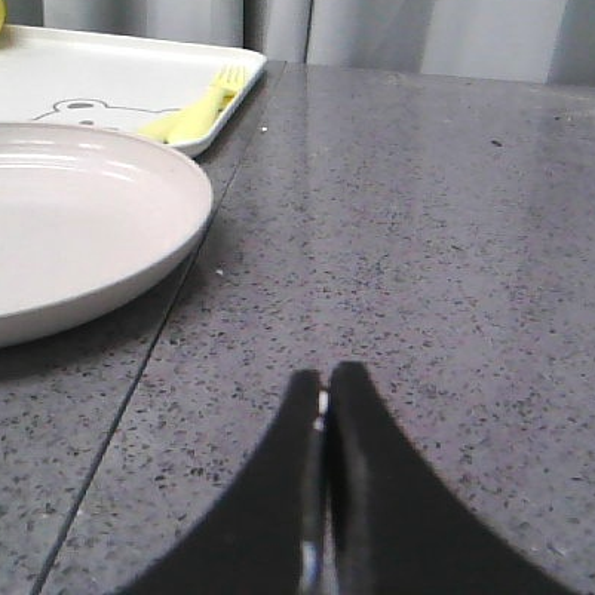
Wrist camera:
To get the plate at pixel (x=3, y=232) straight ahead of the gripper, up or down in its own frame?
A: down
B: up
A: down
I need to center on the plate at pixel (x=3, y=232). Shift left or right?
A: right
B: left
B: left
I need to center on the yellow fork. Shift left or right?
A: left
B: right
A: left
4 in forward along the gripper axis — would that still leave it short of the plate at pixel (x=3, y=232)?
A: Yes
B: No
A: Yes
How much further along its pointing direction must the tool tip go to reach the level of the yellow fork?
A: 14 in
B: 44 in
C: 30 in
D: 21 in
A: 14 in
